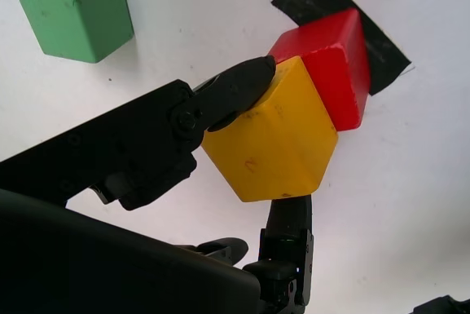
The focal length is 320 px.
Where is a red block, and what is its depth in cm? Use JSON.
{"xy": [329, 44], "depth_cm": 15.0}
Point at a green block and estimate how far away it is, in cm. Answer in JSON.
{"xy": [83, 30], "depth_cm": 19.7}
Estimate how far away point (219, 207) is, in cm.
36.1
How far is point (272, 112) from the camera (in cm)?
12.1
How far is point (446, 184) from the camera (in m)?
0.23
